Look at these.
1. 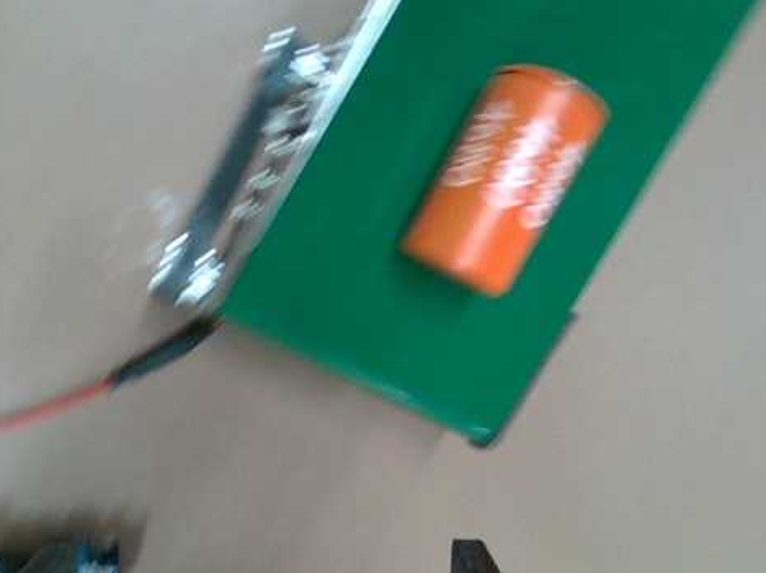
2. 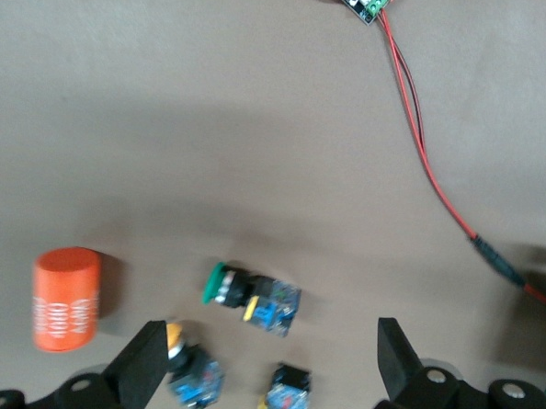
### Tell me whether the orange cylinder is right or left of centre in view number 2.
left

